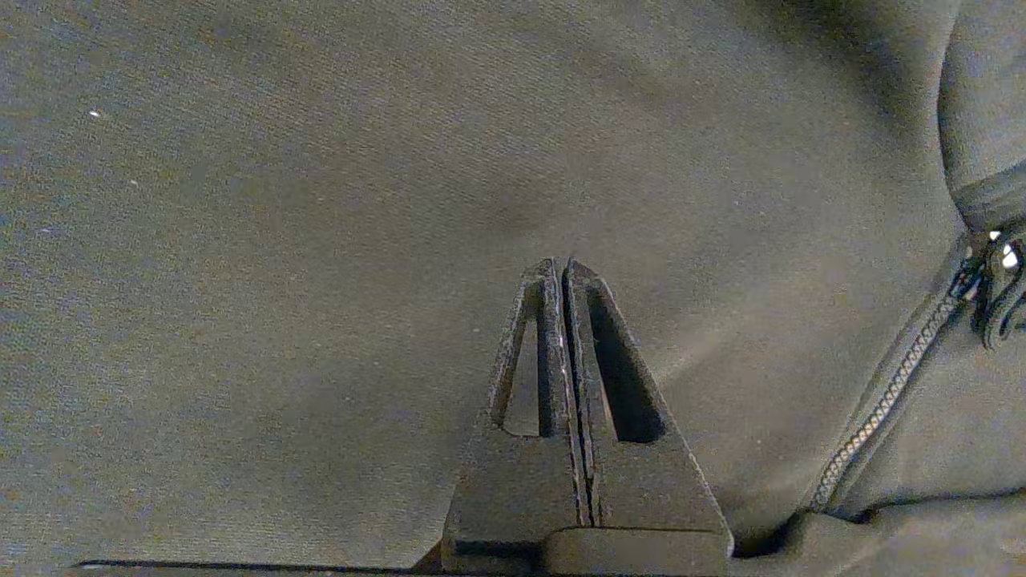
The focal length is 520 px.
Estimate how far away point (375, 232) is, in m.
0.127
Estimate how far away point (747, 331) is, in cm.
18.2
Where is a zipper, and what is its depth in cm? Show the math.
Position in the image: (963, 289)
Endpoints: (813, 510), (980, 263)
Apparent size = sqrt((980 - 813)**2 + (510 - 263)**2) = 298 px
Physical size ~ 11.4 cm
Depth = focal length * physical size / apparent size = 520 * 11.4 / 298 = 19.9 cm
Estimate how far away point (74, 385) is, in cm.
11.7
